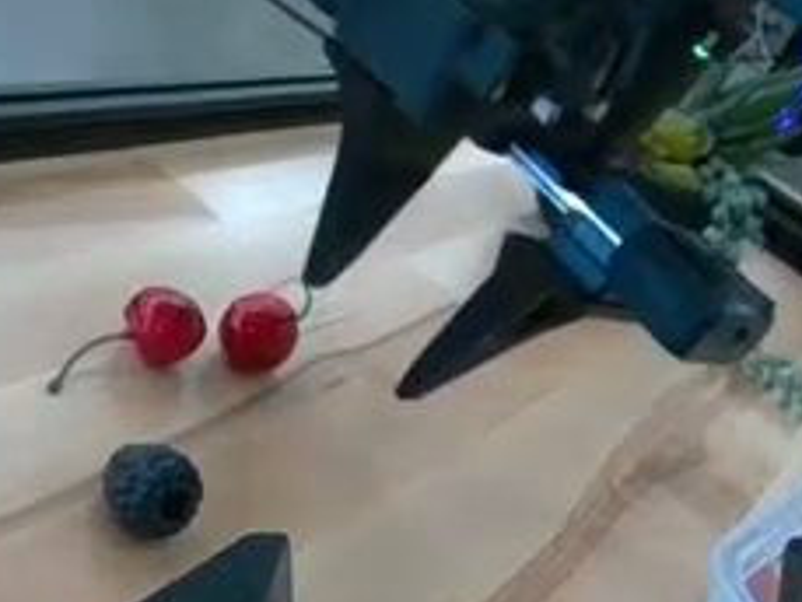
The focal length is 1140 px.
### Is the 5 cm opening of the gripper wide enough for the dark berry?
Yes

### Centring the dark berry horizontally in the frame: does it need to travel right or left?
right

